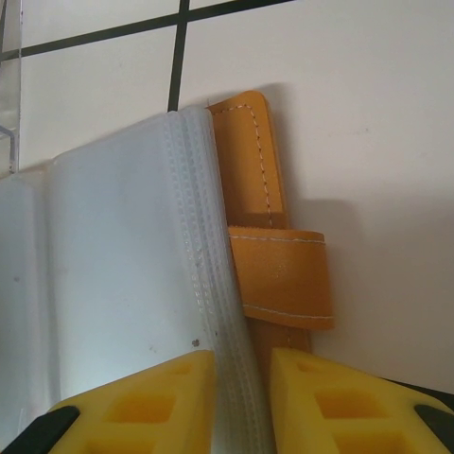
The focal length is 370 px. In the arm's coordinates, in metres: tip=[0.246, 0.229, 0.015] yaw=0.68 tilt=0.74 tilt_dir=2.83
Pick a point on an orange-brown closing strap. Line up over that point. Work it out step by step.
Orange-brown closing strap: at (280, 278)
Spot straight below the gripper: (245, 368)
Error right in the image ≈ 0.013 m
Error up in the image ≈ 0.022 m
Image right, in the arm's axes = (cos(yaw), sin(yaw)) = (cos(0.68), sin(0.68)) = (0.778, 0.629)
Image up, in the arm's axes = (-sin(yaw), cos(yaw)) = (-0.629, 0.778)
Move = error right * image right + error up * image up = 0.013 * (0.778, 0.629) + 0.022 * (-0.629, 0.778) = (-0.004, 0.025) m
Target = tip + move = (0.246, 0.229) + (-0.004, 0.025) = (0.242, 0.254) m
Distance to move = sqrt((-0.004)^2 + 0.025^2) = 0.025 m
Lined up to begin with (within 0.02 m)? 0.025 >= 0.02, so no
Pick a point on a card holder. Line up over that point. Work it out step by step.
Card holder: at (125, 274)
Spot straight below the gripper: (245, 368)
Error right in the image ≈ -0.031 m
Error up in the image ≈ 0.024 m
Image right, in the arm's axes = (cos(yaw), sin(yaw)) = (cos(0.68), sin(0.68)) = (0.778, 0.629)
Image up, in the arm's axes = (-sin(yaw), cos(yaw)) = (-0.629, 0.778)
Move = error right * image right + error up * image up = -0.031 * (0.778, 0.629) + 0.024 * (-0.629, 0.778) = (-0.039, -0.001) m
Target = tip + move = (0.246, 0.229) + (-0.039, -0.001) = (0.207, 0.228) m
Distance to move = sqrt((-0.039)^2 + (-0.001)^2) = 0.039 m
Lined up to begin with (within 0.02 m)? 0.039 >= 0.02, so no
